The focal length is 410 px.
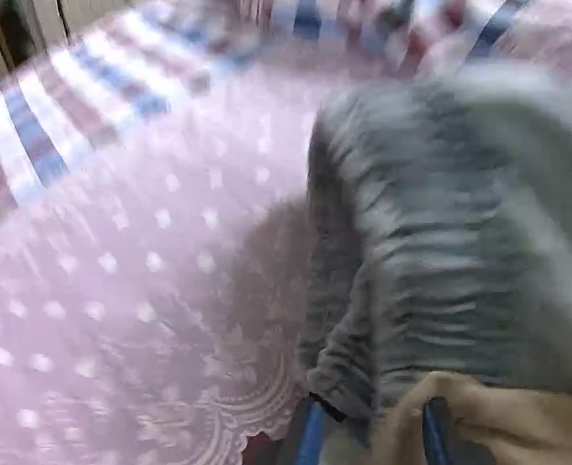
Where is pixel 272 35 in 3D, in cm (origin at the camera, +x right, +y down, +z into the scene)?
(-2.2, -19.1, 36.4)

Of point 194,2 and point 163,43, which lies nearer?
point 163,43

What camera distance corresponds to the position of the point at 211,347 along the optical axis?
177mm

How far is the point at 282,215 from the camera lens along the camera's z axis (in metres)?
0.225

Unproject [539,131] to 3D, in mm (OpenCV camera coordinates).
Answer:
(82, -38, 116)

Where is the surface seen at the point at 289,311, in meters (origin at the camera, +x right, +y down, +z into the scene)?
(0.002, 0.036, 0.187)

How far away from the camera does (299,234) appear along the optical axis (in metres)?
0.215

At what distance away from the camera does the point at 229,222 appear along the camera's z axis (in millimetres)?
225

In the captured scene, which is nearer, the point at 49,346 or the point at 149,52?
the point at 49,346

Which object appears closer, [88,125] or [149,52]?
[88,125]

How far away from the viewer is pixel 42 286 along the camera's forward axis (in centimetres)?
20.4

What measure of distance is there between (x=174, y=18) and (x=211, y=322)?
41.3 centimetres

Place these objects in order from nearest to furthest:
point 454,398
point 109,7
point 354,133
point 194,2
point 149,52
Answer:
1. point 454,398
2. point 354,133
3. point 149,52
4. point 194,2
5. point 109,7

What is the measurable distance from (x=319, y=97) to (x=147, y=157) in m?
0.132

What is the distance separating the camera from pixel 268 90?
1.036 feet

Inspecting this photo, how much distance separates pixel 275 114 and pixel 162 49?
195mm

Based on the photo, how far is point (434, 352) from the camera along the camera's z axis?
11.9cm

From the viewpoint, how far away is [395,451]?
4.27 inches

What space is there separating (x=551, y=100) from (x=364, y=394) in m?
0.125

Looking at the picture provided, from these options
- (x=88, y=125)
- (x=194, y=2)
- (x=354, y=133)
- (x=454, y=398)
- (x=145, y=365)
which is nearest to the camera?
(x=454, y=398)

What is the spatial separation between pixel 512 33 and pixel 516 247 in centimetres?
22.4

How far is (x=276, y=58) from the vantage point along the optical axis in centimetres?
34.8

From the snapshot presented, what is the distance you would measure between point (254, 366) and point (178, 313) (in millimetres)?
47
